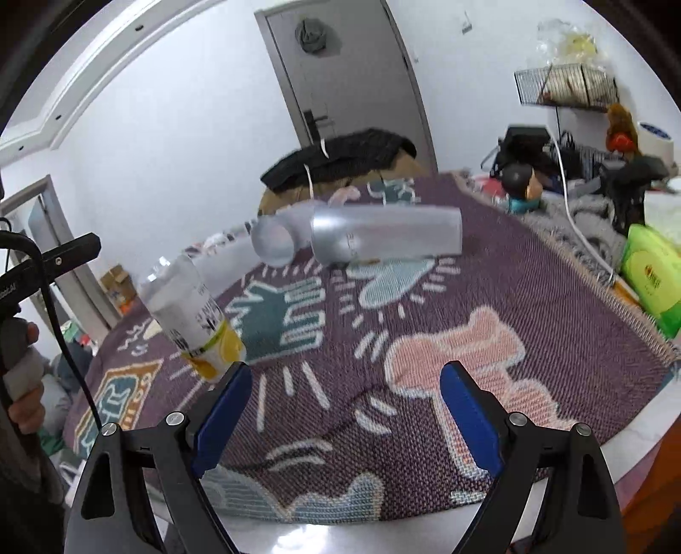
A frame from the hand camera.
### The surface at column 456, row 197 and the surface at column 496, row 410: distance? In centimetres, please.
48.4 cm

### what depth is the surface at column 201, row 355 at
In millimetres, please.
218 mm

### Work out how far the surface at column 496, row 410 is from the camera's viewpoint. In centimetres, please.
7.2 cm

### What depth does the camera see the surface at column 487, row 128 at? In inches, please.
33.6 in

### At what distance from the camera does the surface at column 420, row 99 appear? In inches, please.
54.2 in

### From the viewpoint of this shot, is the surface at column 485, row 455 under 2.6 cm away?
No

